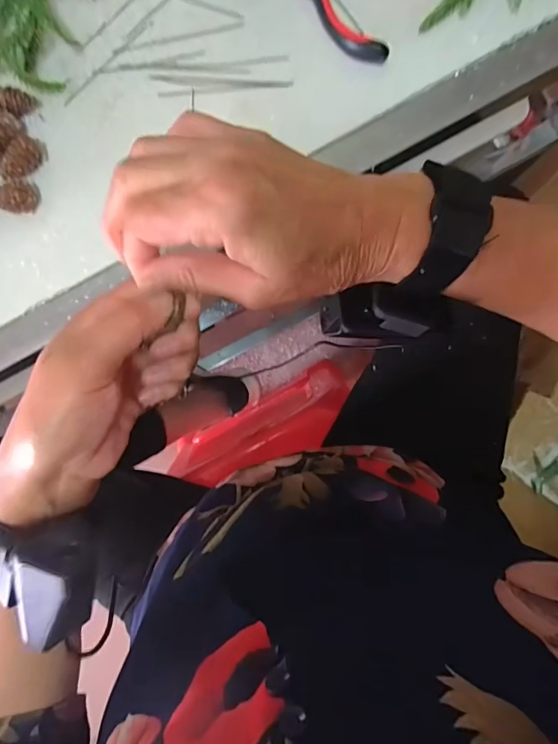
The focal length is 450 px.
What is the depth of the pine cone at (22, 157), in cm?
34.0
